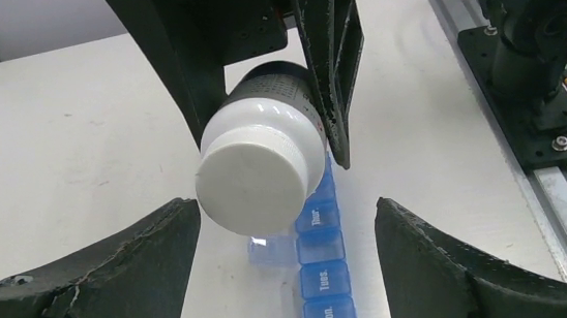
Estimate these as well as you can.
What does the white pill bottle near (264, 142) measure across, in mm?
47mm
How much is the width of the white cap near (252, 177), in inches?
1.5in
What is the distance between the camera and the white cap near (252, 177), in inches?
5.5in
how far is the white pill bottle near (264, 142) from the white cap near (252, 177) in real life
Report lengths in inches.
0.5in
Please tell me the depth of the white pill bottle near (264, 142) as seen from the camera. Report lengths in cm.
13.5cm
